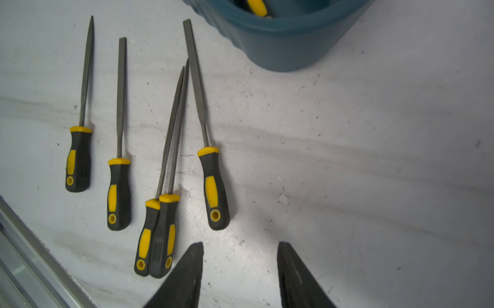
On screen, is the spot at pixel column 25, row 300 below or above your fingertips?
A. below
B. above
A.
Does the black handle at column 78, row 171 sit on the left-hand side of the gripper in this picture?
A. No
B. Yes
B.
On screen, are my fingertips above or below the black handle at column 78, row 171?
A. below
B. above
A.
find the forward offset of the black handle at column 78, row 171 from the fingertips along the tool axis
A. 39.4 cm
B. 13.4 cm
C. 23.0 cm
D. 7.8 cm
D.
